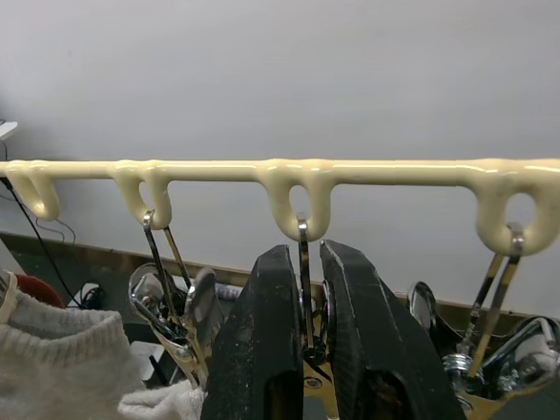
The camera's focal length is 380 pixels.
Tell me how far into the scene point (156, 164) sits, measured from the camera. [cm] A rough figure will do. Roughly 11 centimeters from the viewpoint.
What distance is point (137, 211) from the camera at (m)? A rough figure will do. It's roughly 0.13 meters from the lens.
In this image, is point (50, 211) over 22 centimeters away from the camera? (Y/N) N
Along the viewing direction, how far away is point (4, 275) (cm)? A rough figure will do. Close to 19 centimeters.
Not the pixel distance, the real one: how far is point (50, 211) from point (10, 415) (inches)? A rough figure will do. 7 inches or so.
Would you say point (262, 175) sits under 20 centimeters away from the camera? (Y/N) Y
